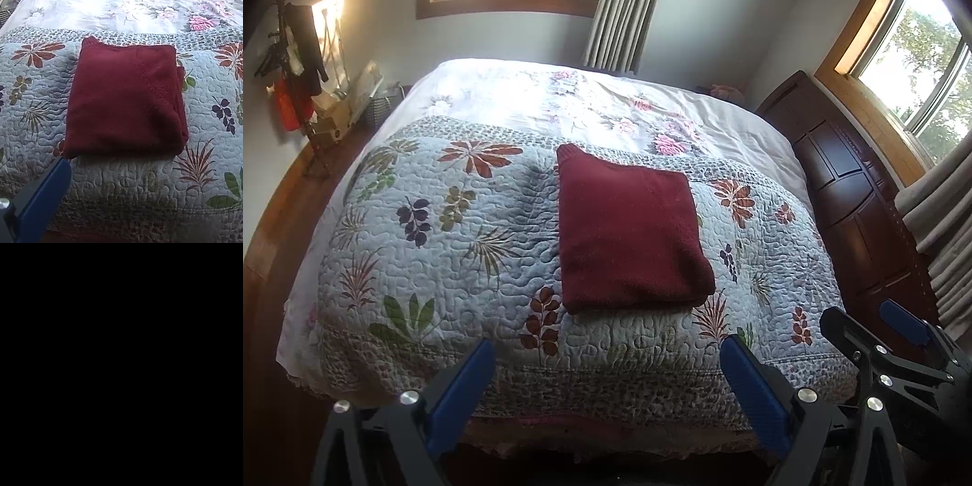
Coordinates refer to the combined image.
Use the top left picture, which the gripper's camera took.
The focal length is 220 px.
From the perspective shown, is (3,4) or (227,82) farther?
(3,4)

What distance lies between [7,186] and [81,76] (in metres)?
0.338

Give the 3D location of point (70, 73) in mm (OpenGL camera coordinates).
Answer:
(-141, 126, -572)

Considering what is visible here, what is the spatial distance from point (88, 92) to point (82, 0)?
3.123ft

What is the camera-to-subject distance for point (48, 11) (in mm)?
1152

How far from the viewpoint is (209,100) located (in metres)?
0.475

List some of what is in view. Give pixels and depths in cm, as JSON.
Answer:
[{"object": "white floral sheet", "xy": [144, 1], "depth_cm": 105.3}]

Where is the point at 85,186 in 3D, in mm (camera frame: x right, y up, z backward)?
(-76, -132, -423)

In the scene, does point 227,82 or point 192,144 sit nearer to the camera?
point 192,144

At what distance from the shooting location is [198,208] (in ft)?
1.277

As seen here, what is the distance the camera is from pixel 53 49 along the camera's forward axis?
60.8 centimetres

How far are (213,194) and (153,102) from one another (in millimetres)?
225

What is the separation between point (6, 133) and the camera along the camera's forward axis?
0.504 m

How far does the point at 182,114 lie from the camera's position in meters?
0.434

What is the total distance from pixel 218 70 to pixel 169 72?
150mm

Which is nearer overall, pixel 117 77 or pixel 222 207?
pixel 222 207

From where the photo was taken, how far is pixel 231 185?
395 millimetres

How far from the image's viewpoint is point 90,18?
1.033 metres
